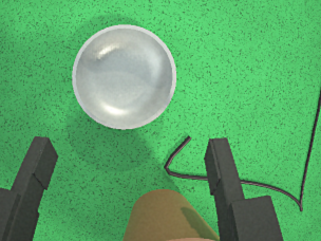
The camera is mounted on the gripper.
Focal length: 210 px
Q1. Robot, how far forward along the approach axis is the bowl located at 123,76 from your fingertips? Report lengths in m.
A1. 0.072 m forward.

